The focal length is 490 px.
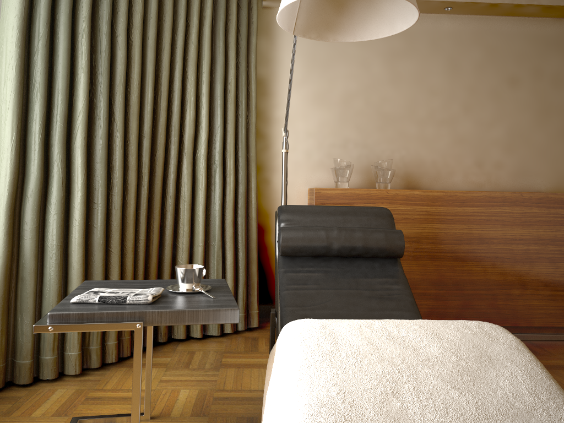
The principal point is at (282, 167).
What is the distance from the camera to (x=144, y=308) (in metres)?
1.37

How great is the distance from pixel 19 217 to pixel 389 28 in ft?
5.75

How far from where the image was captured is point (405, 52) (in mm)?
3456

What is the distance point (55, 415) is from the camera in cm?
183

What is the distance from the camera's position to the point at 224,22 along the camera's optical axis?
2993 millimetres

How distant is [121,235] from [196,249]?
490 millimetres

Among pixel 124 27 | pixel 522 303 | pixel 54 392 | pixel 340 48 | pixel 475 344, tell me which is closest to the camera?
pixel 475 344

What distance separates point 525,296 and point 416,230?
30.3 inches

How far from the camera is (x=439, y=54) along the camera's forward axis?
3466mm

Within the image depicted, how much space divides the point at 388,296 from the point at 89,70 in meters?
1.71

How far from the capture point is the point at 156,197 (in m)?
2.65

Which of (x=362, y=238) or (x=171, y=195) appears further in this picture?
(x=171, y=195)

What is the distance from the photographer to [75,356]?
219cm

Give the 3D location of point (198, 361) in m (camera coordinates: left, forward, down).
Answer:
(0.42, 2.46, 0.98)

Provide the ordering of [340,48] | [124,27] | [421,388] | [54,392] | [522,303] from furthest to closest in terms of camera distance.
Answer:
[340,48]
[522,303]
[124,27]
[54,392]
[421,388]

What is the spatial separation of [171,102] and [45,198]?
2.85ft

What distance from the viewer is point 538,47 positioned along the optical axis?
3.50 m

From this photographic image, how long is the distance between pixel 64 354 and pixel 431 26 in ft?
9.99

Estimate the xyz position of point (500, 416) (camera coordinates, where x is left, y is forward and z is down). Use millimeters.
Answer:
(-433, 963, 493)

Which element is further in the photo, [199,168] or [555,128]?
[555,128]

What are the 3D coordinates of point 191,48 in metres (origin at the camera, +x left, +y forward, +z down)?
(0.53, 2.83, -0.69)

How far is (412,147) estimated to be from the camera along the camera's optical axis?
342 cm

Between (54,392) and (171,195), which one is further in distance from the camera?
(171,195)
